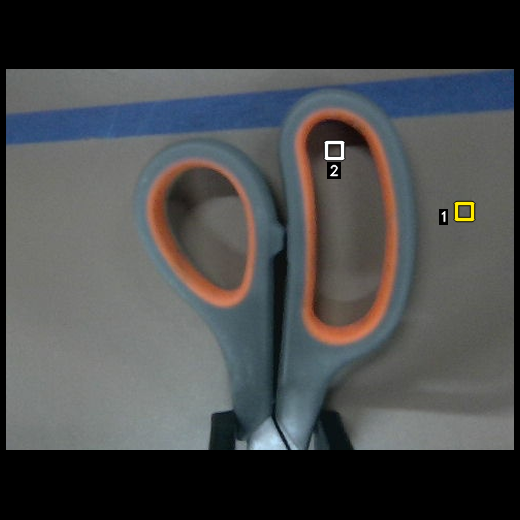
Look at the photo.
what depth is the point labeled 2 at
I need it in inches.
5.4 inches
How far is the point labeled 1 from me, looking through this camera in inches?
5.3 inches
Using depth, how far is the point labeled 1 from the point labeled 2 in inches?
1.6 inches
